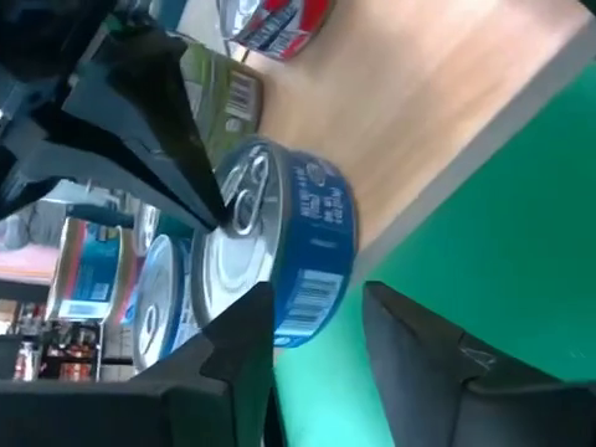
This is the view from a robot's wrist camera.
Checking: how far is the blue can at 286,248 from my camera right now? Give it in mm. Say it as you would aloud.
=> One hundred thirty-nine millimetres.
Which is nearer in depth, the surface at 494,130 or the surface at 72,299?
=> The surface at 494,130.
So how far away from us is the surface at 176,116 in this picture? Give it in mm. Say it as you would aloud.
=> One hundred seventy-four millimetres.
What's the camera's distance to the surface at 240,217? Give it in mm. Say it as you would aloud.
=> One hundred seventy-one millimetres.
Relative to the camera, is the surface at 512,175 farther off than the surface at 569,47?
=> Yes.
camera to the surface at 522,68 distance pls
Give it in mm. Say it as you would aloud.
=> One hundred eight millimetres.
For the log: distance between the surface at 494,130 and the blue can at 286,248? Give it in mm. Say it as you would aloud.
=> Seventy-three millimetres.
